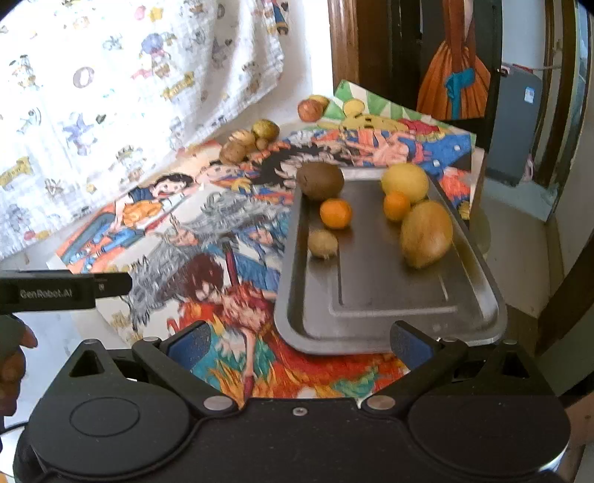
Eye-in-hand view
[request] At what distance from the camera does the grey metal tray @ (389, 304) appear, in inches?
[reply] 9.1
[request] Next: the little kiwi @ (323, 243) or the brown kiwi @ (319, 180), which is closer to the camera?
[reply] little kiwi
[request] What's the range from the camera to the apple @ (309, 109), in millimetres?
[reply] 606
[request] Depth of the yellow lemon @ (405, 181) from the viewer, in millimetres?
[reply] 313
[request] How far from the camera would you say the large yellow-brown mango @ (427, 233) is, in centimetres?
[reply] 23.8
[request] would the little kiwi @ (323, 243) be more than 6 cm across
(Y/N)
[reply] N
